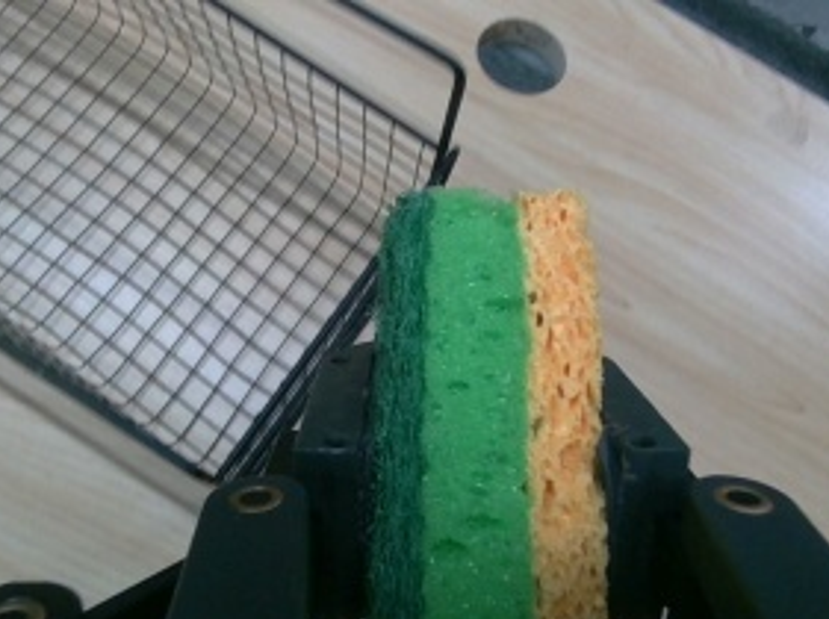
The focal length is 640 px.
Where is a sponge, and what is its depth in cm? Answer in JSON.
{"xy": [485, 617], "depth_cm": 6.8}
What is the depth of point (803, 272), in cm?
33.0
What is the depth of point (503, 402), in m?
0.074
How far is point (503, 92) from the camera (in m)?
0.336
